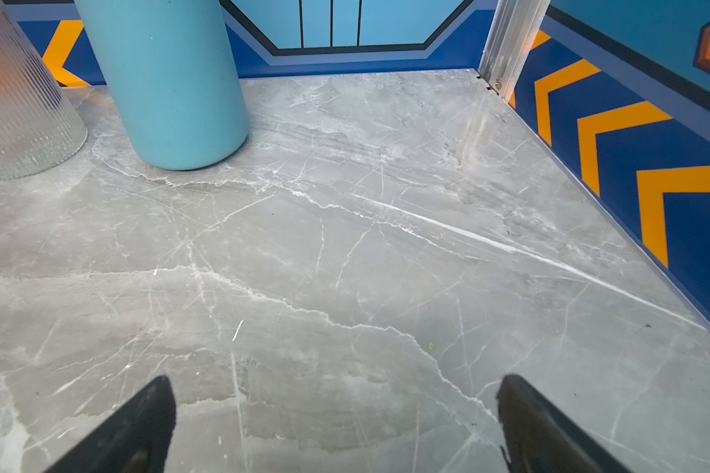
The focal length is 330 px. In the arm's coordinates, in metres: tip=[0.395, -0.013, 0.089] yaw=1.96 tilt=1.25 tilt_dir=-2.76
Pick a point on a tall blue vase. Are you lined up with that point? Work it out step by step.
Tall blue vase: at (163, 49)
Where the gripper would land if lowered straight down: (329, 452)
Offset right in the picture ≈ -0.109 m
Offset up in the picture ≈ 0.185 m
Picture right, in the arm's axes = (cos(yaw), sin(yaw)) = (cos(1.96), sin(1.96)) = (-0.379, 0.925)
Picture up, in the arm's axes = (-sin(yaw), cos(yaw)) = (-0.925, -0.379)
Move = offset right * picture right + offset up * picture up = -0.109 * (-0.379, 0.925) + 0.185 * (-0.925, -0.379) = (-0.130, -0.171) m
Target = tip + move = (0.395, -0.013) + (-0.130, -0.171) = (0.265, -0.184) m
Length of the move = sqrt((-0.130)^2 + (-0.171)^2) = 0.215 m
Lined up (within 0.02 m)? 0.215 >= 0.02, so no
